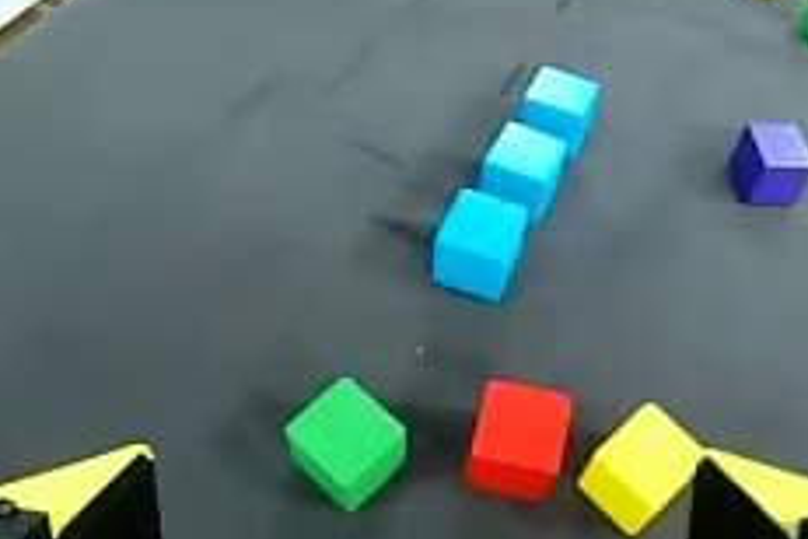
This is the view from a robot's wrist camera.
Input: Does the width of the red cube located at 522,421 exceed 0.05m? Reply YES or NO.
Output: NO
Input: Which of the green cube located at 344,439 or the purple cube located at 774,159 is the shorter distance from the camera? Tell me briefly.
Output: Looks like the green cube.
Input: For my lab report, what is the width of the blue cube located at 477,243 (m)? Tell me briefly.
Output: roughly 0.033m
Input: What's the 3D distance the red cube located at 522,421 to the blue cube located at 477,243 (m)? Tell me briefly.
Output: Just about 0.078m.
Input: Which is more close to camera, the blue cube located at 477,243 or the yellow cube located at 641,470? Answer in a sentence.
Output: The yellow cube is closer to the camera.
